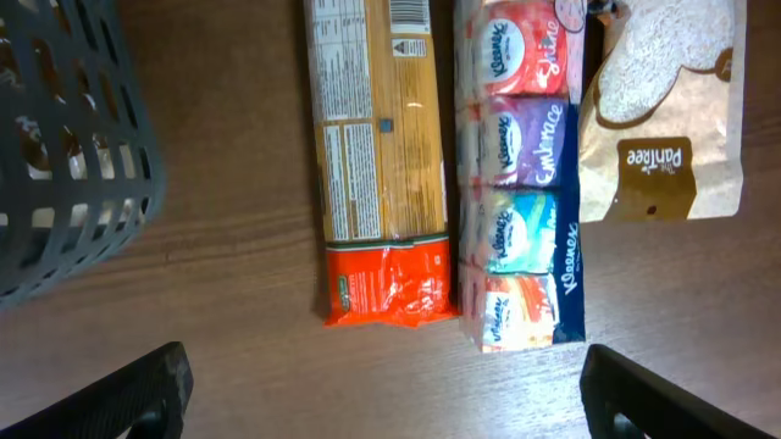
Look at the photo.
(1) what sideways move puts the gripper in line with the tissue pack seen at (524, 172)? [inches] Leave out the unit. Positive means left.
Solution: -3.2
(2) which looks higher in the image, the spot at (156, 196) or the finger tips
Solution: the spot at (156, 196)
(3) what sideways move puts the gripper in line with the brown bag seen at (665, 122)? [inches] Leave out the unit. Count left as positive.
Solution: -8.2
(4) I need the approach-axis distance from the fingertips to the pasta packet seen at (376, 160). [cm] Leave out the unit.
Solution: 17.9
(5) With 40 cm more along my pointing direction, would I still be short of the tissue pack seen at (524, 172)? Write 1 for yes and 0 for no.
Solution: 0
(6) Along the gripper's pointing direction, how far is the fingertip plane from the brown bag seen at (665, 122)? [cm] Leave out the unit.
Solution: 22.8
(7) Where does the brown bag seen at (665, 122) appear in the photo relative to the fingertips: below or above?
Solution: above
